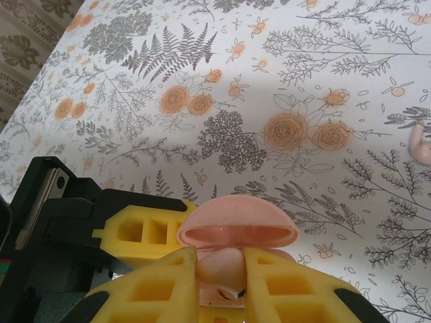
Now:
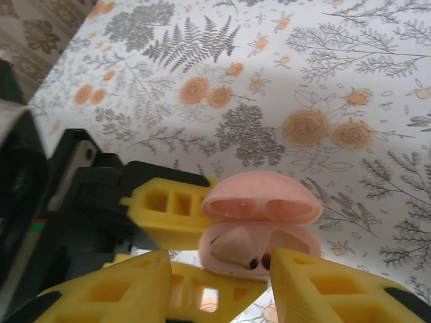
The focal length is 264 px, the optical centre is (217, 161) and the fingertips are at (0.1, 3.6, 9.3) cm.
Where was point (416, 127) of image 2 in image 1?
[393, 125]
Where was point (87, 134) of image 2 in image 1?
[59, 161]
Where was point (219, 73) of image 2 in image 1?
[199, 81]
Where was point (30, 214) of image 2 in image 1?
out of view
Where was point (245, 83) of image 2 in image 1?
[224, 89]
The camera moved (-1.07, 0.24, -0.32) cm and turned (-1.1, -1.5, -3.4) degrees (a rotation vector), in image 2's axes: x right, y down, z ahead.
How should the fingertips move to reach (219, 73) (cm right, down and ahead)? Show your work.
In image 1: (199, 81)
Lens distortion: small
With the camera's turn undone = (199, 81) rotated by (1.1, 1.5, 3.4) degrees = (211, 75)
Shift in x = 211 - 219 = -8 px, too small to triangulate
Depth ≈ 32.0 cm
Right of the camera = (x - centre x) × depth / focal length = (219 - 217) × 32.0 / 264 = 0.2 cm
Down from the camera = (y - centre y) × depth / focal length = (73 - 161) × 32.0 / 264 = -10.7 cm
Offset = (right, down, depth) - fingertips = (0.2, -10.7, 32.0) - (0.1, 3.6, 9.3) = (0.1, -14.3, 22.7) cm
Is that point where the fingertips would close? no
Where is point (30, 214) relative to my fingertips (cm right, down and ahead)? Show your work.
In image 1: out of view, so can't triangulate
Depth ≈ 9.9 cm
Right of the camera = (x - centre x) × depth / focal length = (30 - 217) × 9.9 / 264 = -7.0 cm
Down from the camera = (y - centre y) × depth / focal length = (214 - 161) × 9.9 / 264 = 2.0 cm
Offset = (right, down, depth) - fingertips = (-7.0, 2.0, 9.9) - (0.1, 3.6, 9.3) = (-7.1, -1.6, 0.6) cm
Is that point where the fingertips would close? no
